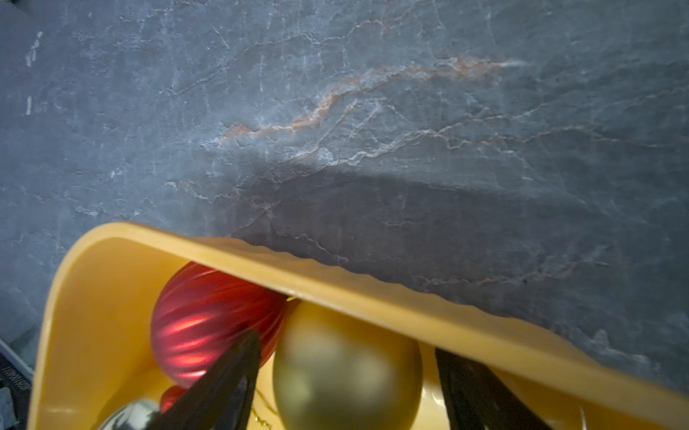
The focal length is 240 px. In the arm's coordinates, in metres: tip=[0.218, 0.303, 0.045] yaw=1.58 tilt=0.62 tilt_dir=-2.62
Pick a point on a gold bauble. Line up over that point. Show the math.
Gold bauble: pixel (346, 373)
Spot straight below the gripper: (348, 346)
Offset right in the picture ≈ 0.004 m
Offset up in the picture ≈ -0.001 m
Picture right, in the arm's axes = (cos(yaw), sin(yaw)) = (cos(1.58), sin(1.58)) = (-0.009, 1.000)
Picture up, in the arm's axes = (-sin(yaw), cos(yaw)) = (-1.000, -0.009)
Move = offset right × picture right + offset up × picture up = 0.004 × (-0.009, 1.000) + (-0.001) × (-1.000, -0.009) = (0.001, 0.004) m
New position = tip + move = (0.218, 0.303) + (0.001, 0.004) = (0.219, 0.307) m
Length of the move = √(0.001² + 0.004²) = 0.004 m
Already lined up (within 0.02 m)? 0.004 < 0.02, so yes
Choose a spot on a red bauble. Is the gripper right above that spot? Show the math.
Red bauble: pixel (208, 320)
Spot straight below the gripper: (348, 346)
Offset right in the picture ≈ -0.049 m
Offset up in the picture ≈ 0.010 m
Picture right, in the arm's axes = (cos(yaw), sin(yaw)) = (cos(1.58), sin(1.58)) = (-0.009, 1.000)
Picture up, in the arm's axes = (-sin(yaw), cos(yaw)) = (-1.000, -0.009)
Move = offset right × picture right + offset up × picture up = -0.049 × (-0.009, 1.000) + 0.010 × (-1.000, -0.009) = (-0.010, -0.049) m
New position = tip + move = (0.218, 0.303) + (-0.010, -0.049) = (0.208, 0.254) m
Length of the move = √((-0.010)² + (-0.049)²) = 0.050 m
Lined up (within 0.02 m)? 0.050 ≥ 0.02, so no
